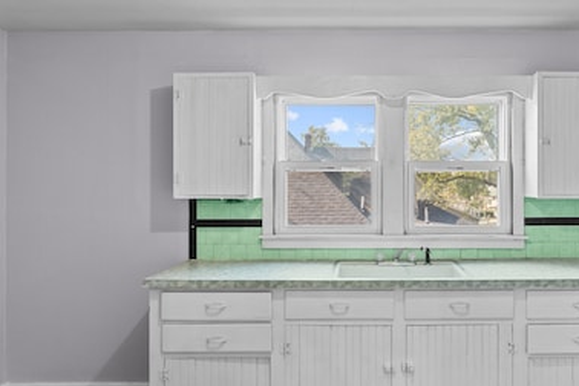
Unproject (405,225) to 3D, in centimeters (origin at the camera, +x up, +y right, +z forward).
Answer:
(-22, 76, 386)

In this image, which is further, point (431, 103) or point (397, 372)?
point (431, 103)

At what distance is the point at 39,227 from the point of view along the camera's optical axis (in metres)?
4.17

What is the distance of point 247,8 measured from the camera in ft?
11.5

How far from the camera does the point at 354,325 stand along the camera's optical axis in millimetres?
3206

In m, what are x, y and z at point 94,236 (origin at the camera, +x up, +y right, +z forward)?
(-0.28, -1.26, 4.12)

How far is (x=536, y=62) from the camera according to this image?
3.74 meters

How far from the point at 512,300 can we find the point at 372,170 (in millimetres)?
1254

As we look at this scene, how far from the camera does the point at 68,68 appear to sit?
13.5 feet

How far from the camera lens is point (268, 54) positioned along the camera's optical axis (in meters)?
3.96

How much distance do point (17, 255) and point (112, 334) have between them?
811 millimetres

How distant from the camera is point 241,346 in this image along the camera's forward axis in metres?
3.27

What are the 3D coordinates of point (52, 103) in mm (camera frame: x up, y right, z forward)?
(588, -1526, 4136)

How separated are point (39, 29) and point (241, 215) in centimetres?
177

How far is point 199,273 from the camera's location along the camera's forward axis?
3450 mm

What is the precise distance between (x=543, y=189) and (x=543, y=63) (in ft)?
2.87

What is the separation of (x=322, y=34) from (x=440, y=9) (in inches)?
33.1

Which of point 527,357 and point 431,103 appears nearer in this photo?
point 527,357

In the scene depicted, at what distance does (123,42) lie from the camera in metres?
4.08

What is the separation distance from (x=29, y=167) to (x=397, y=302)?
2.58 meters

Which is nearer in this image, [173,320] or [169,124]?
[173,320]
